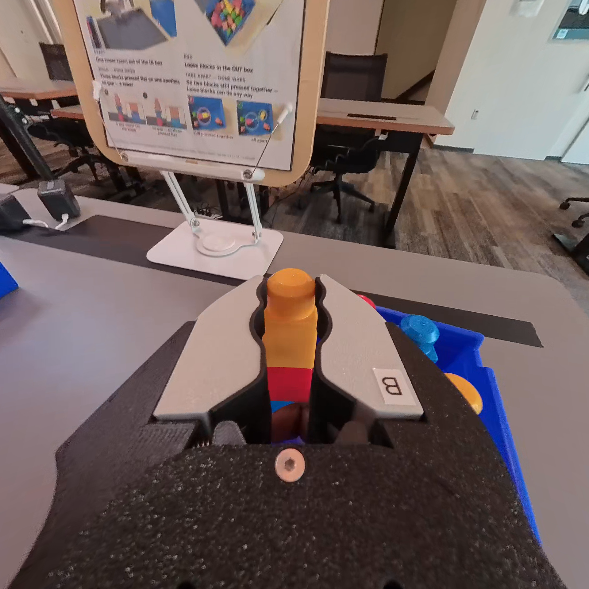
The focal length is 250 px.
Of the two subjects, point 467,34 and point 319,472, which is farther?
point 467,34

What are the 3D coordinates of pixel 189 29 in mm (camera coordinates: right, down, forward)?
(-118, -297, 278)

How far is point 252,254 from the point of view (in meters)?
0.462

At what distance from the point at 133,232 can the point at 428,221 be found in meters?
2.207

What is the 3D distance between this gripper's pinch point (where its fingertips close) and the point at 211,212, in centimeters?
198.3

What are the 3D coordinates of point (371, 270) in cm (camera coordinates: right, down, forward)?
(13.8, -4.4, 44.7)

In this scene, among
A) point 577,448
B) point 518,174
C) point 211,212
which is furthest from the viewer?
point 518,174

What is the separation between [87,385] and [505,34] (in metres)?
4.815

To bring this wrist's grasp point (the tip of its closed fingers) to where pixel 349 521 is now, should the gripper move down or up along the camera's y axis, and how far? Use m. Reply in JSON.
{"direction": "down", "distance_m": 0.048}

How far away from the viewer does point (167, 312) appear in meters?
0.357

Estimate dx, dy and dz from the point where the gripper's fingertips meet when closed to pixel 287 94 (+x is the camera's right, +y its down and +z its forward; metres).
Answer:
(-0.006, -0.224, 0.143)

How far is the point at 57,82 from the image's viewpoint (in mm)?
2007

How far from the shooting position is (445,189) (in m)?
2.605

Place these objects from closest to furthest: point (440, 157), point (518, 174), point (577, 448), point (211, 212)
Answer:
point (577, 448), point (211, 212), point (518, 174), point (440, 157)

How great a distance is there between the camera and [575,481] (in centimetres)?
22.9

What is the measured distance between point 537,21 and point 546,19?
0.077 meters

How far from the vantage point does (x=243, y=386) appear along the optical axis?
69mm

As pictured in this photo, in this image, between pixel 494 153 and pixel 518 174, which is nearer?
pixel 518 174

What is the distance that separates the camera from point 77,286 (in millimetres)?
390

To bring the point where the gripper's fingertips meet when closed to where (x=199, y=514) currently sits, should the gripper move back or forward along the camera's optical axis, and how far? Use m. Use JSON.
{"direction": "back", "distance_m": 0.101}

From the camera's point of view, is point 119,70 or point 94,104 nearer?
point 119,70

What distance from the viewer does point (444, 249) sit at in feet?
5.875

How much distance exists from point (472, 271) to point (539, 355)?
0.176 metres

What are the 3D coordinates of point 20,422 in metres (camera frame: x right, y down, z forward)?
(-0.274, 0.128, 0.247)

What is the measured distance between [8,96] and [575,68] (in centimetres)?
544.5

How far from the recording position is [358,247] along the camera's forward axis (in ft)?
1.649

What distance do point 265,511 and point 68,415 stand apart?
321 millimetres
